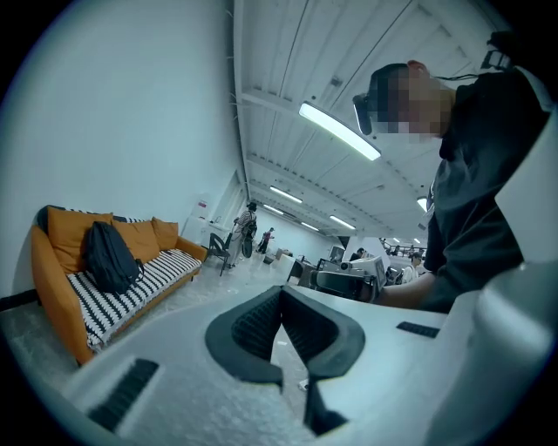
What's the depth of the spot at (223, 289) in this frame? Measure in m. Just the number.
1.938
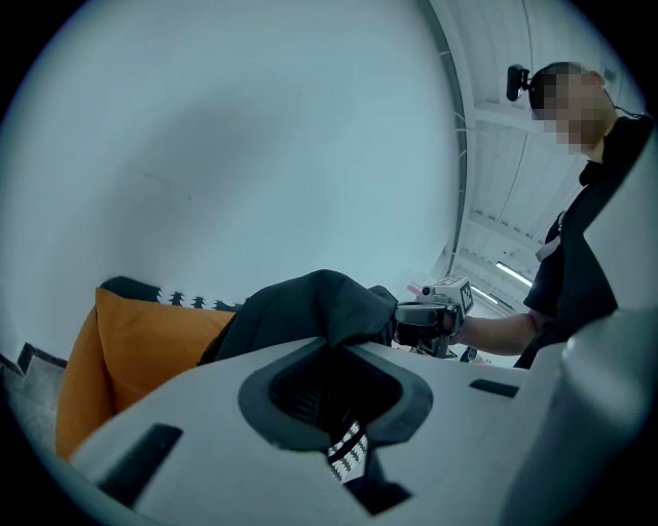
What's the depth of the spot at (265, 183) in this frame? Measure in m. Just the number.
0.405
